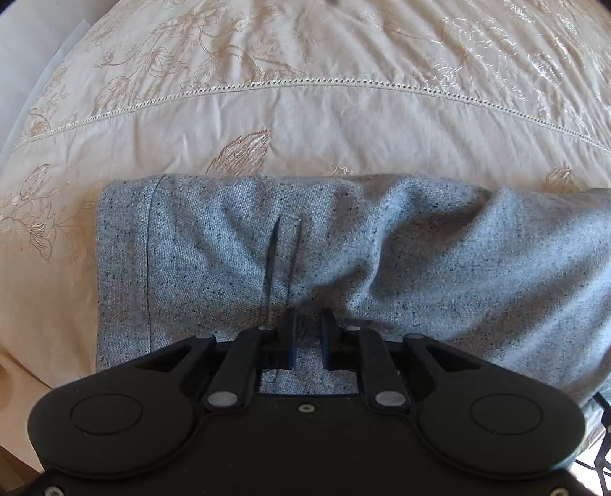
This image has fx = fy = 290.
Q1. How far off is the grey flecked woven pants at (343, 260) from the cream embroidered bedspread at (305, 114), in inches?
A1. 4.7 in or so.

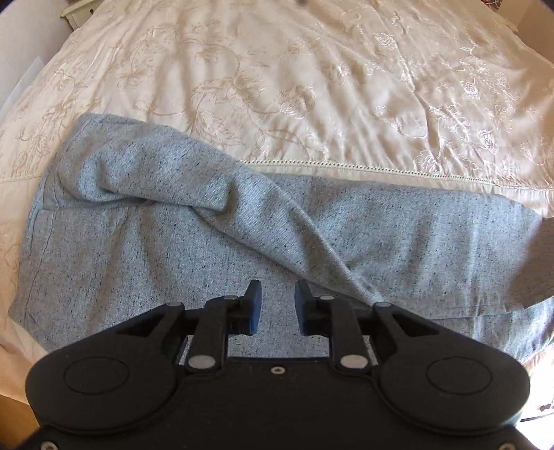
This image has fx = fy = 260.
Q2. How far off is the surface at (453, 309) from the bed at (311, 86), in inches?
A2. 12.5 in or so.

